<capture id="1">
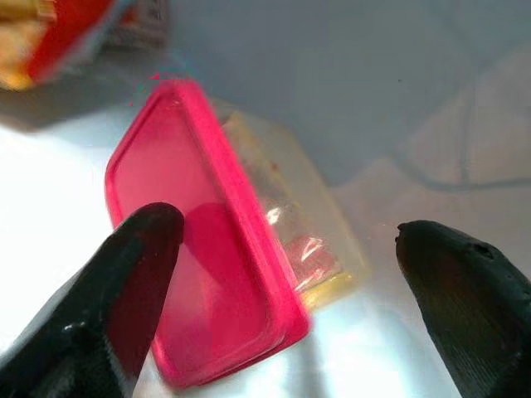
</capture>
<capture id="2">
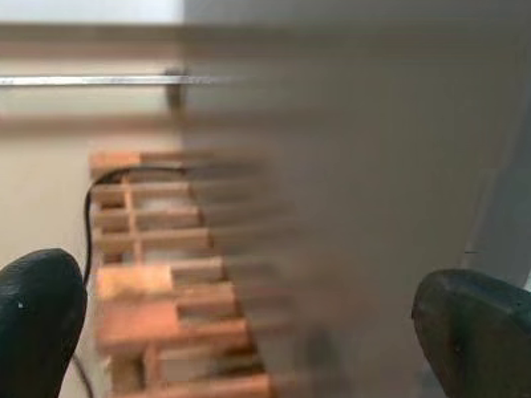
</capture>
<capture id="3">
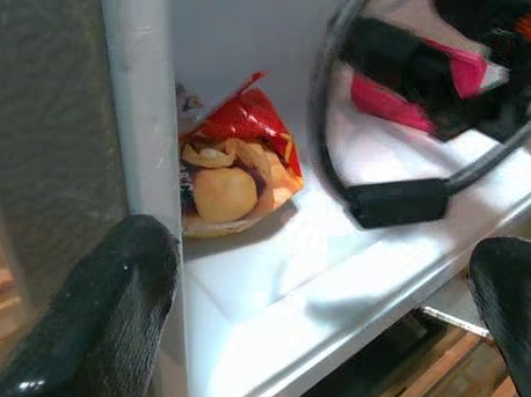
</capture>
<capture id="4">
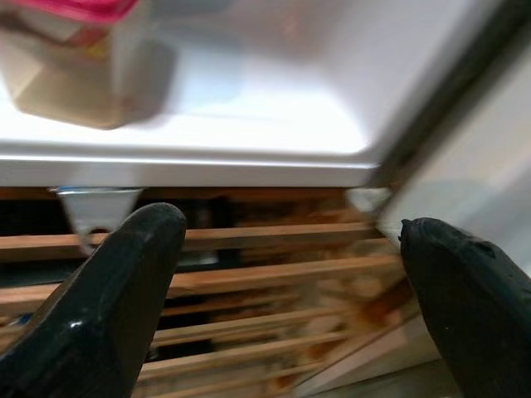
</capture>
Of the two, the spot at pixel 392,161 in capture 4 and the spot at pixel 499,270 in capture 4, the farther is the spot at pixel 392,161 in capture 4.
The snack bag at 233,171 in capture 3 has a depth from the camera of 22.1 cm.
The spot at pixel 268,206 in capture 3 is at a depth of 22.9 cm.
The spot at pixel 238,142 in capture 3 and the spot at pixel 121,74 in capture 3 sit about 15.5 cm from each other.
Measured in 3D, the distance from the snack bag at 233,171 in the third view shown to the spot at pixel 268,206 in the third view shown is 2.5 cm.
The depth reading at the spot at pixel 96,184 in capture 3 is 8.9 cm.
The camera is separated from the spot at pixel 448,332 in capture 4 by 7.8 cm.
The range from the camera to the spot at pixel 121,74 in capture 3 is 8.0 cm.
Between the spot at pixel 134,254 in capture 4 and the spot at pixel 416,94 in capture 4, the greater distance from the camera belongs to the spot at pixel 416,94 in capture 4.
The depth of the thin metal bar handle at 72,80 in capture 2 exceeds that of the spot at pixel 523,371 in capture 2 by 41.9 cm.
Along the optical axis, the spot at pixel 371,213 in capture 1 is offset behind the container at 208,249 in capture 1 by 16.0 cm.
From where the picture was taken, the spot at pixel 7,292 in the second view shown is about 7.3 cm away.
